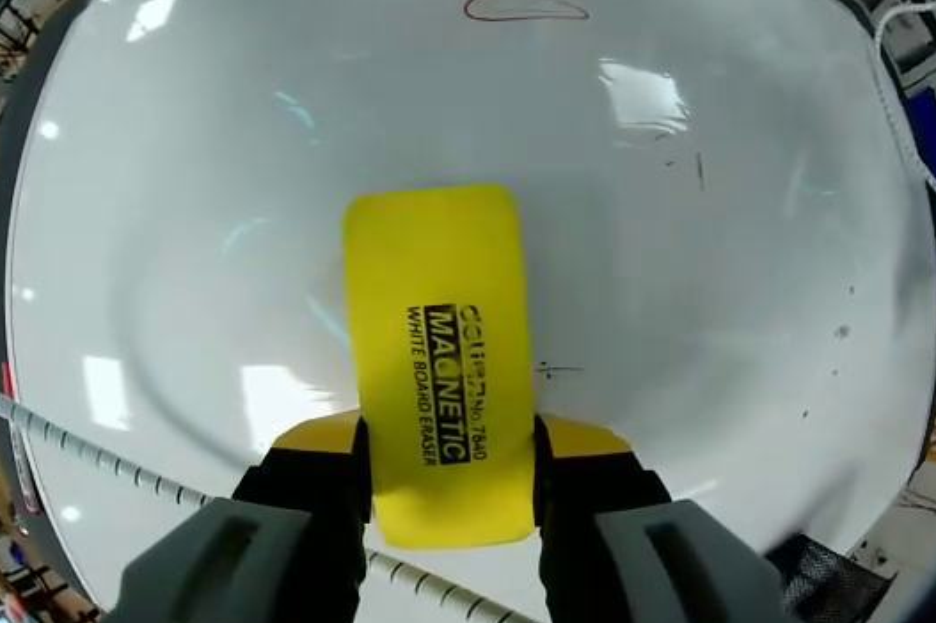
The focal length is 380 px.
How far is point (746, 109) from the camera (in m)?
0.14
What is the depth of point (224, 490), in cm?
11.3
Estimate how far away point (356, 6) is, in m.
0.14
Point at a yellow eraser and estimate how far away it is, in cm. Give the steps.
Pixel: (432, 256)
Edges: (357, 374), (529, 362)
Size in pixels = sqrt((529 - 357)^2 + (374 - 362)^2) = 172 px
True size ≈ 4.5 cm
Distance = focal length * true size / size in pixels = 380 * 4.5 / 172 = 9.9 cm
